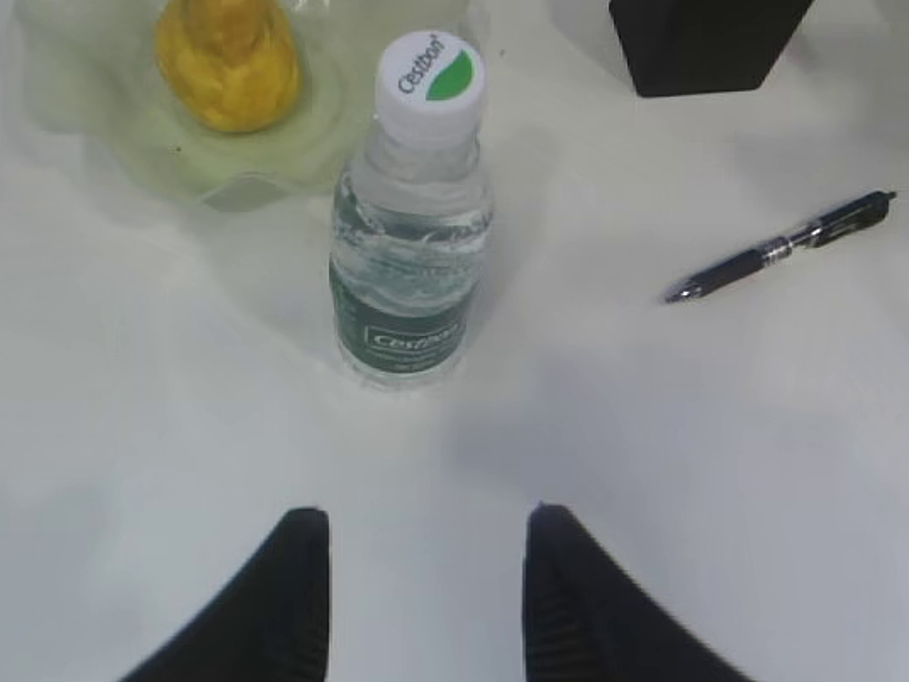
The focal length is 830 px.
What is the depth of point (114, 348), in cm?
38.7
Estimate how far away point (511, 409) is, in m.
0.387
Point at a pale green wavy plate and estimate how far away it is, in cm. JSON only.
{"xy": [92, 95], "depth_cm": 40.9}
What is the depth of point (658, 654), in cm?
8.0
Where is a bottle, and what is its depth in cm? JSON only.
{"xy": [409, 241], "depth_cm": 27.7}
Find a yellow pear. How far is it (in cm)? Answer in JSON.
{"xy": [228, 55], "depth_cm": 38.9}
